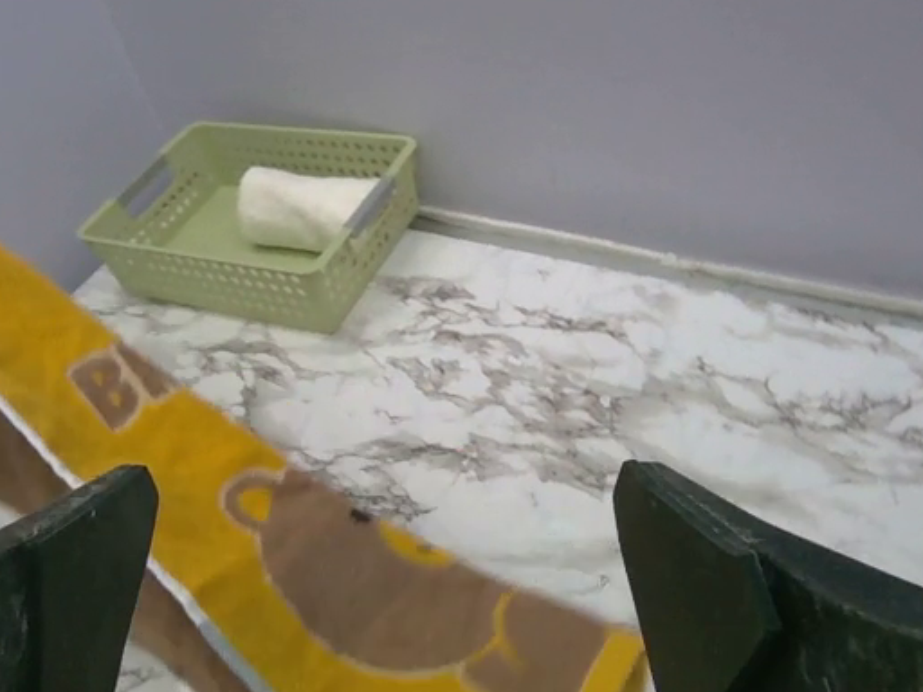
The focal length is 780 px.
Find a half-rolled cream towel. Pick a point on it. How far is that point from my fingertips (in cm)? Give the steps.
Where the fingertips would meet: at (386, 478), depth ≈ 14.9 cm
Half-rolled cream towel: at (296, 206), depth ≈ 76.1 cm
Ahead = object depth − fingertip depth = 76.1 − 14.9 = 61.2 cm
Right of the fingertips ≈ -11.6 cm
Down from the fingertips ≈ -19.0 cm
Straight-line distance = √(ahead² + right² + down²) = √(61.2² + (-11.6)² + (-19.0)²) = 65.1 cm
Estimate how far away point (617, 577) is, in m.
0.508
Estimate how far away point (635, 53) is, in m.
0.581
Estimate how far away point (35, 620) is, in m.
0.101
